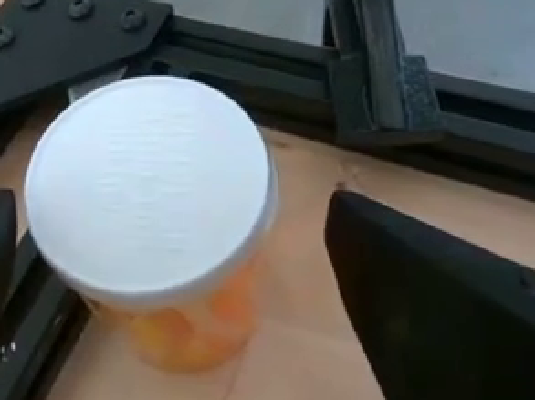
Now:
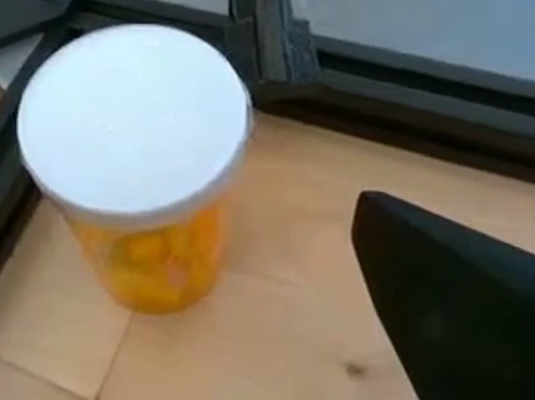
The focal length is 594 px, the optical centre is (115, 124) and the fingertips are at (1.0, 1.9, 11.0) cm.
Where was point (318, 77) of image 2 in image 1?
[440, 122]
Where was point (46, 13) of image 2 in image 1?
[129, 47]
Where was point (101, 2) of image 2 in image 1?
[187, 34]
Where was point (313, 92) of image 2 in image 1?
[433, 139]
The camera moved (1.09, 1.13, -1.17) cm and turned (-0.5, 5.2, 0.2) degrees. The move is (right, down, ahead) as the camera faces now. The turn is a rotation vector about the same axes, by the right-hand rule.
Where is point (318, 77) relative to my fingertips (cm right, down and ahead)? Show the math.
Match in image 1: (440, 122)
Lens distortion: small
Corrected for the turn = (440, 122) rotated by (0.5, -5.2, -0.2) degrees = (373, 116)
Disparity in x = 373 - 318 = 55 px
Pixels from centre = 373 - 115 = 258 px
Depth = (focal length × move right - pixels from centre × move ahead) / disparity = (594 × 1.09 - 258 × (-1.17)) / 55 = (647.46 - (-301.86)) / 55 = 949.32 / 55 = 17.3 cm
Right of the camera = (x - centre x) × depth / focal length = (318 - 115) × 17.3 / 594 = 5.9 cm
Down from the camera = (y - centre y) × depth / focal length = (77 - 124) × 17.3 / 594 = -1.4 cm
From the fingertips = (right, down, depth) - fingertips = (5.9, -1.4, 17.3) - (1.0, 1.9, 11.0) = (4.9, -3.3, 6.3) cm
If I closed now, would that point be between the fingertips? no
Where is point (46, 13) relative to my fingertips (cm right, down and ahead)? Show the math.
Match in image 1: (129, 47)
Lens distortion: small
Corrected for the turn = (129, 47) rotated by (0.5, -5.2, -0.2) degrees = (75, 42)
Disparity in x = 75 - 46 = 29 px
Pixels from centre = 75 - 115 = -40 px
Depth = (focal length × move right - pixels from centre × move ahead) / disparity = (594 × 1.09 - (-40) × (-1.17)) / 29 = (647.46 - 46.8) / 29 = 600.66 / 29 = 20.7 cm
Right of the camera = (x - centre x) × depth / focal length = (46 - 115) × 20.7 / 594 = -2.4 cm
Down from the camera = (y - centre y) × depth / focal length = (13 - 124) × 20.7 / 594 = -3.9 cm
From the fingertips = (right, down, depth) - fingertips = (-2.4, -3.9, 20.7) - (1.0, 1.9, 11.0) = (-3.4, -5.8, 9.7) cm
If I closed now, would that point be between the fingertips? no
